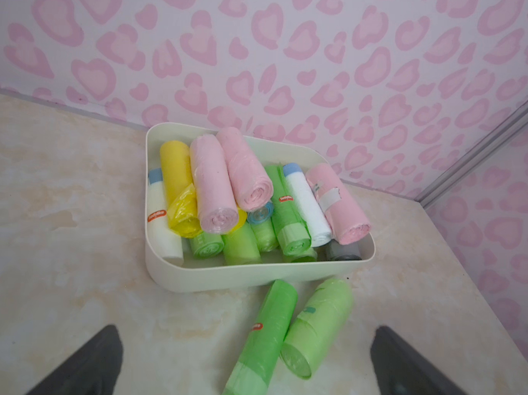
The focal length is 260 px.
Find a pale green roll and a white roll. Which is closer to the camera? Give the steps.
Pale green roll: at (319, 322), depth ≈ 32.6 cm
White roll: at (319, 228), depth ≈ 38.8 cm
Depths: 32.6 < 38.8
Answer: pale green roll
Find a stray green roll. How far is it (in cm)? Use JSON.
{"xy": [244, 392], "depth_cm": 25.8}
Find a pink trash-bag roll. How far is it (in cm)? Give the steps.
Pixel: (347, 219)
Edges: (319, 163), (357, 240)
Span in pixels = √((357 - 319)² + (240 - 163)²) = 86 px
True span ≈ 13.5 cm
Depth = focal length × true span / span in pixels = 260 × 13.5 / 86 = 40.8 cm
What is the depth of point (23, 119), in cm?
41.9
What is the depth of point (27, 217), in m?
0.325
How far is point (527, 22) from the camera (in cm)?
47.6
